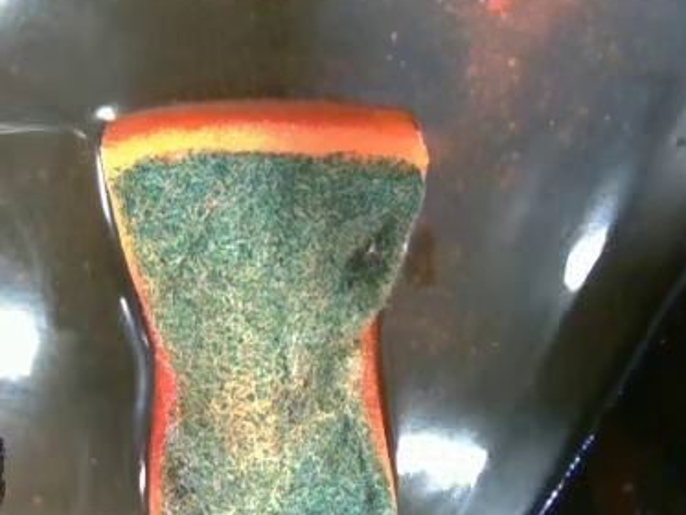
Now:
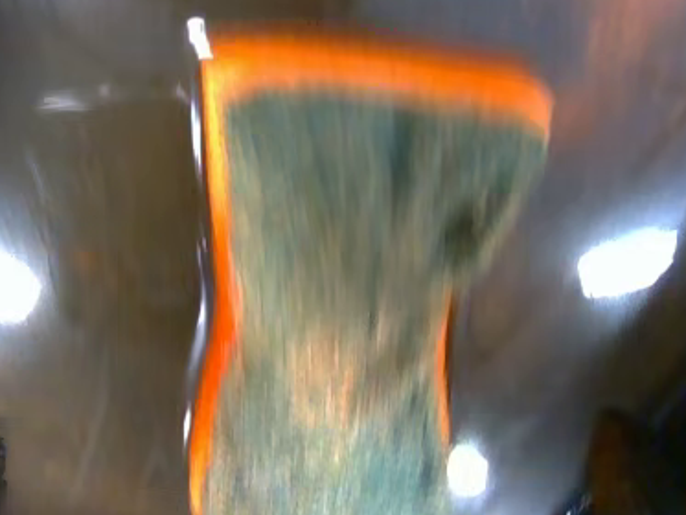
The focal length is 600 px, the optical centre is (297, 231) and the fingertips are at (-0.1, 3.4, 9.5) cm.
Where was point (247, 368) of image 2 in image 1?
[182, 417]
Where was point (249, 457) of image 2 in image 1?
[196, 504]
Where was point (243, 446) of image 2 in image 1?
[189, 493]
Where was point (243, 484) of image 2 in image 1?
out of view
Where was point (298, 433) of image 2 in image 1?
[236, 477]
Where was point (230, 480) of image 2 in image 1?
out of view
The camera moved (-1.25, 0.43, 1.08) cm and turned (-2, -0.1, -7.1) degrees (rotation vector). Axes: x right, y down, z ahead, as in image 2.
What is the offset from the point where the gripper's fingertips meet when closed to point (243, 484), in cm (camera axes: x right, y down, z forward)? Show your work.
Match in image 1: out of view, so can't triangulate
Depth ~ 11.6 cm
Right of the camera = (x - centre x) * depth / focal length = (243 - 297) * 11.6 / 600 = -1.0 cm
Down from the camera = (y - centre y) * depth / focal length = (484 - 231) * 11.6 / 600 = 4.9 cm
Offset = (right, down, depth) - fingertips = (-1.0, 4.9, 11.6) - (-0.1, 3.4, 9.5) = (-0.9, 1.5, 2.1) cm
Would the fingertips close on that exact spot? no
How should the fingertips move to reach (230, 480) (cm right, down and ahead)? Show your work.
Match in image 1: out of view, so can't triangulate
Depth ~ 11.5 cm
Right of the camera = (x - centre x) * depth / focal length = (230 - 297) * 11.5 / 600 = -1.3 cm
Down from the camera = (y - centre y) * depth / focal length = (480 - 231) * 11.5 / 600 = 4.8 cm
Offset = (right, down, depth) - fingertips = (-1.3, 4.8, 11.5) - (-0.1, 3.4, 9.5) = (-1.2, 1.4, 2.0) cm
Would the fingertips close on that exact spot? no
